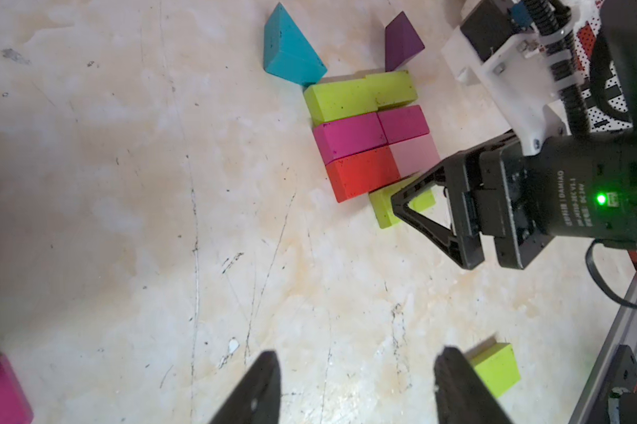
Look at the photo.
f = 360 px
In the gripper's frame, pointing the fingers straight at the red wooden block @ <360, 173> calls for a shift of 0.002 metres to the right and 0.041 metres down.
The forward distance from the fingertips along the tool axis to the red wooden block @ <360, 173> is 0.185 metres.
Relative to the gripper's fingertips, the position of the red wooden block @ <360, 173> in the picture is higher.
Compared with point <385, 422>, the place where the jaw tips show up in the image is higher.
